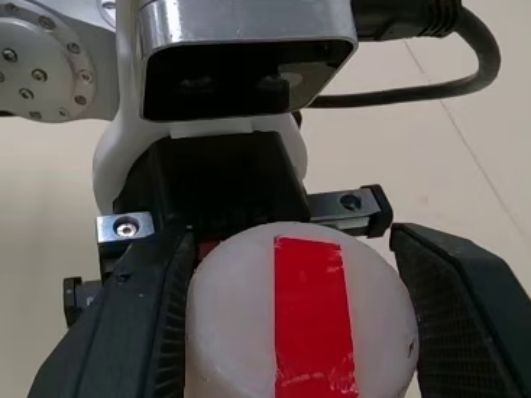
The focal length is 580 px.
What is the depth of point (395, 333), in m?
0.082
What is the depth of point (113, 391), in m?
0.061
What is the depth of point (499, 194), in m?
0.400
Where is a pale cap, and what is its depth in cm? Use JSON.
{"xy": [298, 335], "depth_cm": 7.9}
